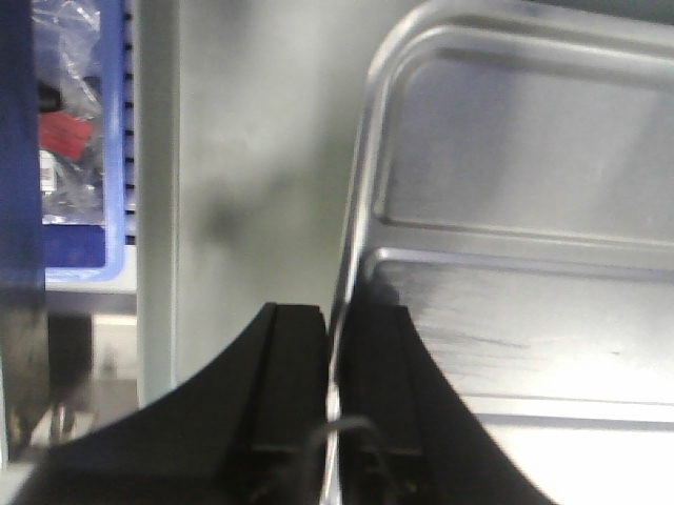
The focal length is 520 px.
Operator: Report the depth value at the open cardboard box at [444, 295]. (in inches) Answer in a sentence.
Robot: I can't see the open cardboard box here.
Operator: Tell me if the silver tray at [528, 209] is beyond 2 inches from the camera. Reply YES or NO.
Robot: YES
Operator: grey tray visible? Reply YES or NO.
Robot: YES
